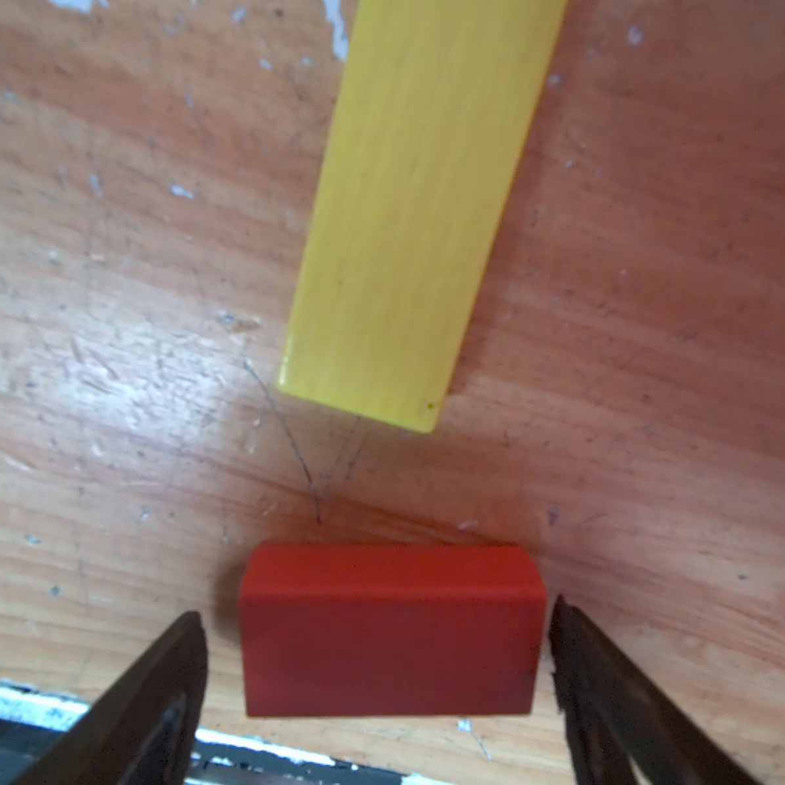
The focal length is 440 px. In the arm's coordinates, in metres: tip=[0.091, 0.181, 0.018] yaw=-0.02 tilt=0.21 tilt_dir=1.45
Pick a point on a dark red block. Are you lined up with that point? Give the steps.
Dark red block: pixel (390, 632)
Spot straight below the gripper: (383, 635)
Offset right in the picture ≈ 0.001 m
Offset up in the picture ≈ 0.007 m
Picture right, in the arm's axes = (cos(yaw), sin(yaw)) = (cos(-0.02), sin(-0.02)) = (1.000, -0.020)
Picture up, in the arm's axes = (-sin(yaw), cos(yaw)) = (0.020, 1.000)
Move = offset right × picture right + offset up × picture up = 0.001 × (1.000, -0.020) + 0.007 × (0.020, 1.000) = (0.001, 0.007) m
Goal = tip + move = (0.091, 0.181) + (0.001, 0.007) = (0.092, 0.188) m
Length of the move = √(0.001² + 0.007²) = 0.007 m
Lined up (within 0.02 m)? 0.007 < 0.02, so yes
